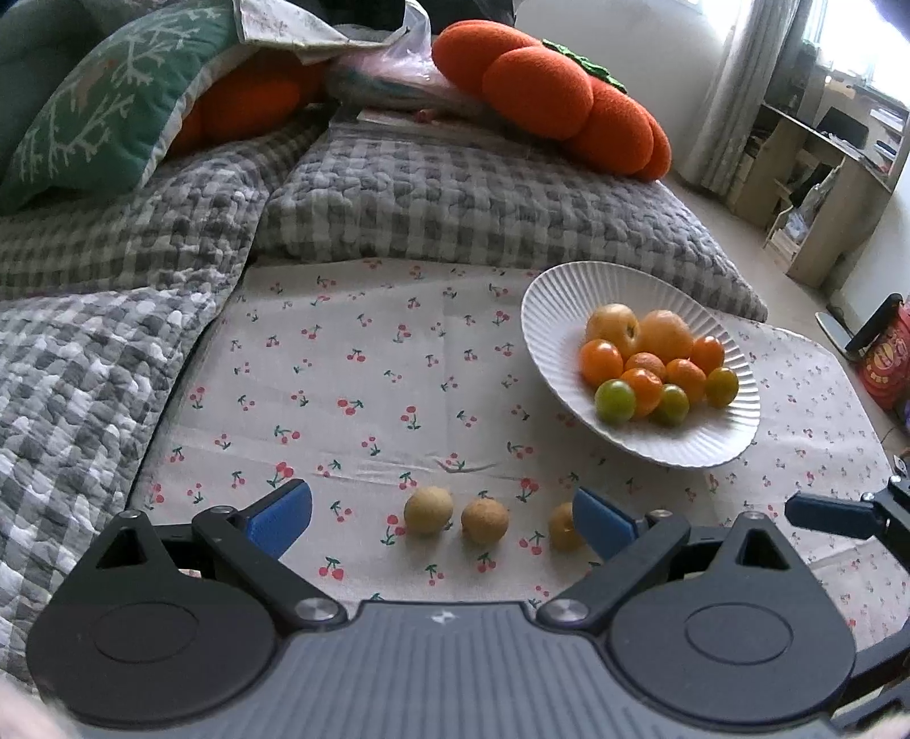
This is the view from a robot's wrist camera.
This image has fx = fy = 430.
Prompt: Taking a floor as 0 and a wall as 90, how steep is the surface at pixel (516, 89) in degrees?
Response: approximately 83°

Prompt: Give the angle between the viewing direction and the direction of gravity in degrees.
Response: approximately 41°

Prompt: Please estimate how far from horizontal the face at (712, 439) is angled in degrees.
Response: approximately 31°

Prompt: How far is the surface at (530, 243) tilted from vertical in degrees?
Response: approximately 34°

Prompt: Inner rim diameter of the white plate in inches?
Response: approximately 8 in

